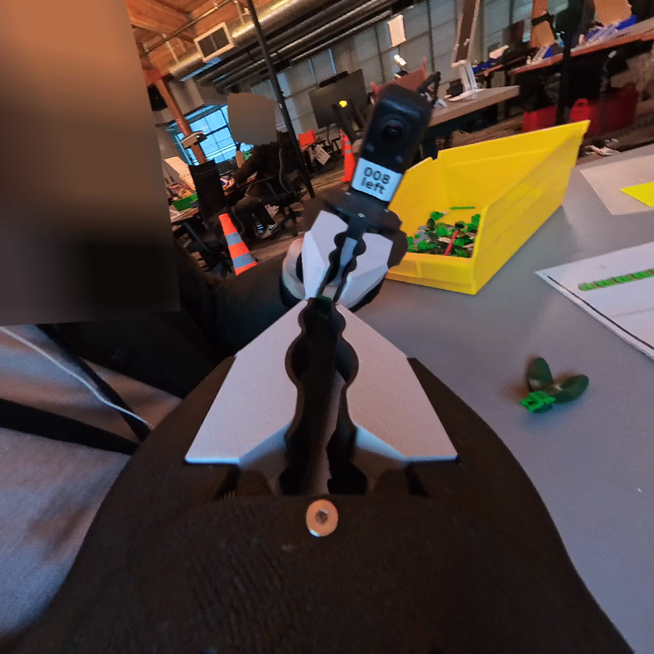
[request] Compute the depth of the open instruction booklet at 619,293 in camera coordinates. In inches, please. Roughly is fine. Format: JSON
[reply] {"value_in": 10}
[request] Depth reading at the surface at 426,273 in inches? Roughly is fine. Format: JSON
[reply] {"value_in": 13}
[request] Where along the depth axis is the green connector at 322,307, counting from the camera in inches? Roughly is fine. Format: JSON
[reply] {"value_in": 6}
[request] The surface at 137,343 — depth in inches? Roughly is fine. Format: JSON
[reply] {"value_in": 10}
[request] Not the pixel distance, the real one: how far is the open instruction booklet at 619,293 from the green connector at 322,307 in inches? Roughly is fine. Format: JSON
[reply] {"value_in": 12}
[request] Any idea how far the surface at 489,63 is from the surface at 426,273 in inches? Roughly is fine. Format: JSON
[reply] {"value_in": 251}
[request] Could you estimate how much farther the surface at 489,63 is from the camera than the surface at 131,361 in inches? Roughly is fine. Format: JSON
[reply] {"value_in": 164}
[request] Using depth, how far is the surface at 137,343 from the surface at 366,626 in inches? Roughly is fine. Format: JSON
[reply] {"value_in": 11}
